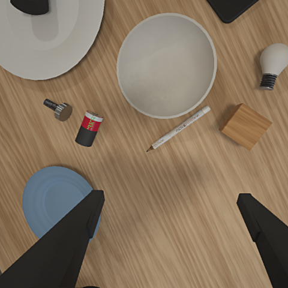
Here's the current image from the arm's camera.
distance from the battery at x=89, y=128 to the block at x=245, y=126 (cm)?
21.3 cm
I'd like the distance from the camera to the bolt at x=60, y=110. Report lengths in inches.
12.3 in
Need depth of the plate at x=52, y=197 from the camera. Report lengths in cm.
36.6 cm
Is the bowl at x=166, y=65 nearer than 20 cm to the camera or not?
nope
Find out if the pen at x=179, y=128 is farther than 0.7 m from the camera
nope
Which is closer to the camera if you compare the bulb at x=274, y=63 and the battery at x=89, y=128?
the bulb
